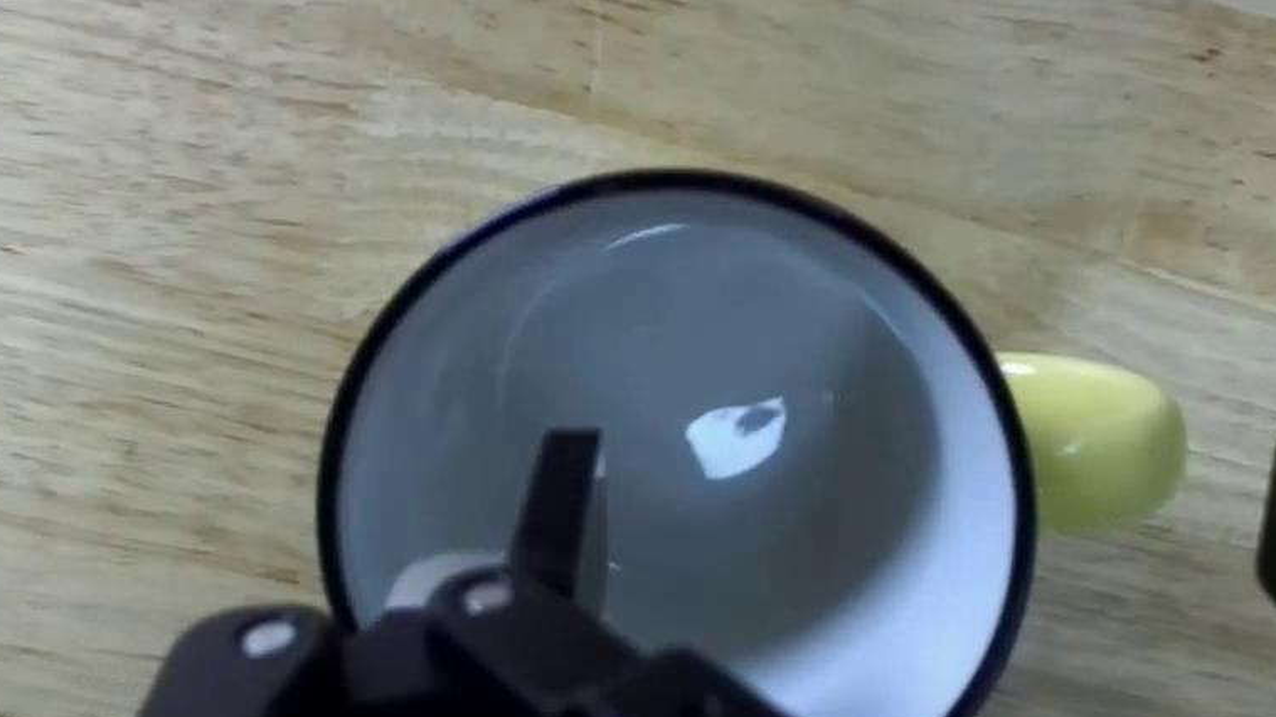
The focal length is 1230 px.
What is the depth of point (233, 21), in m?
0.24
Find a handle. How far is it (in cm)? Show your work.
Pixel: (1095, 440)
Endpoints: (1083, 359), (1124, 526)
Size in pixels = √((1124 − 1083)² + (526 − 359)²) = 172 px
Actual size ≈ 2.8 cm
Depth = focal length × actual size ÷ size in pixels = 1230 × 2.8 ÷ 172 = 20.0 cm
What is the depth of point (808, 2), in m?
0.24
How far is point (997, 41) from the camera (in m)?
0.24
